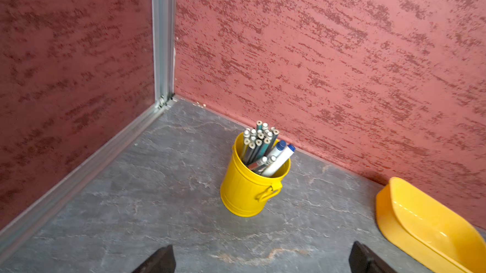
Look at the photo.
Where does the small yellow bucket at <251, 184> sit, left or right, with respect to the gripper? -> Left
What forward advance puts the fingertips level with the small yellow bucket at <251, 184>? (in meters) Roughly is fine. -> 0.16m
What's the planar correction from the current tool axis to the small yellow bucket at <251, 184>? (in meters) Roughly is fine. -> Left 0.02m, down 0.08m
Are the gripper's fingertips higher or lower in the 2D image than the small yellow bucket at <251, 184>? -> Lower
